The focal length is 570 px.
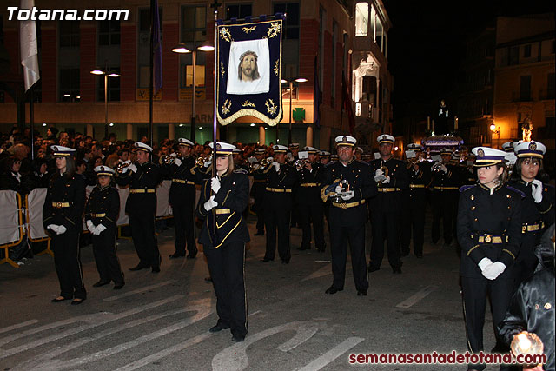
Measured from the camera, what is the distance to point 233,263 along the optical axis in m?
6.42

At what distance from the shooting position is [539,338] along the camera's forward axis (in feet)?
9.37

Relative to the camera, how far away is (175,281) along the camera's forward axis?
9258 mm

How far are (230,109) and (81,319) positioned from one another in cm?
322

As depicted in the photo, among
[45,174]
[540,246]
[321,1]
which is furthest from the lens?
[321,1]

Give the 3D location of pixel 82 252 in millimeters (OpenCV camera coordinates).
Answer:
(-4102, 1407, 11953)

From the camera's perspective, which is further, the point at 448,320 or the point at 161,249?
the point at 161,249

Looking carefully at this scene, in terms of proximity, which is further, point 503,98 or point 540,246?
point 503,98

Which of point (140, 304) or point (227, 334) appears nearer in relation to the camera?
point (227, 334)

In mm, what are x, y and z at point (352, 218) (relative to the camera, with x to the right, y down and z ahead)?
(1122, 499, 8586)

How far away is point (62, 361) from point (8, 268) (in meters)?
5.32

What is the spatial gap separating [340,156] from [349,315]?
267cm

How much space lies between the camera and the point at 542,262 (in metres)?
2.98

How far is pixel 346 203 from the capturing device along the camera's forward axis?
28.2ft

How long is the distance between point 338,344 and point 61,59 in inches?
1467

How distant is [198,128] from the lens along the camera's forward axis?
3638 cm

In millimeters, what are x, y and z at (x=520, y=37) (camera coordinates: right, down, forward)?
(29585, -17994, 69250)

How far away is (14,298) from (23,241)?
2914 millimetres

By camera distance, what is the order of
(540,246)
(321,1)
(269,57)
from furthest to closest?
(321,1)
(269,57)
(540,246)

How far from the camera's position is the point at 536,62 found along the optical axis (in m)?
63.7

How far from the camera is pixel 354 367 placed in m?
5.47

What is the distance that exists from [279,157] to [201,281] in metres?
3.46

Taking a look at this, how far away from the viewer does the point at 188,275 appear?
31.9 feet
